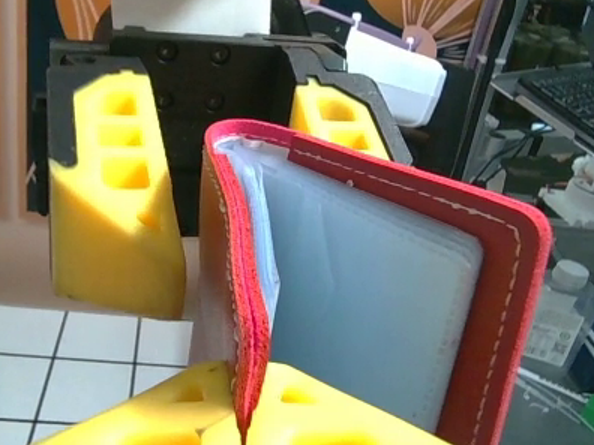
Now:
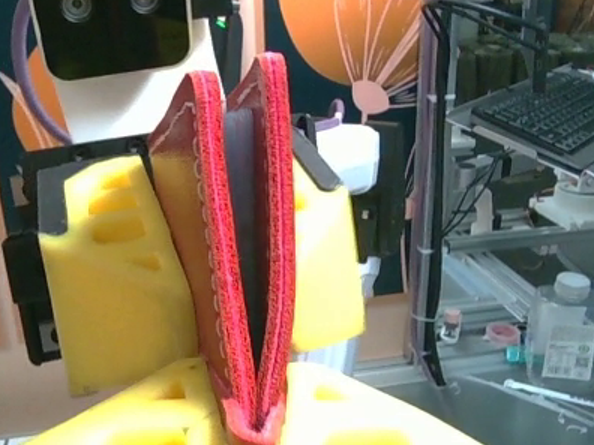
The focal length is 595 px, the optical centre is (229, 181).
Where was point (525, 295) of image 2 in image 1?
hidden
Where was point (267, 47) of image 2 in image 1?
out of view
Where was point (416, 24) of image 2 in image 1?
out of view
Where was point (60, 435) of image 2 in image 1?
on the gripper
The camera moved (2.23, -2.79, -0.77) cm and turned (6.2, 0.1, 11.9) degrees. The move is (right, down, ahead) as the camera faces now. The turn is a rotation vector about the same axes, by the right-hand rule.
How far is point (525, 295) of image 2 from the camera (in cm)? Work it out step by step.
Match in image 1: hidden, so can't triangulate
Depth ≈ 106.2 cm
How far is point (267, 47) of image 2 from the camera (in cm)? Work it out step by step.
Match in image 1: out of view, so can't triangulate
Depth ≈ 74.1 cm
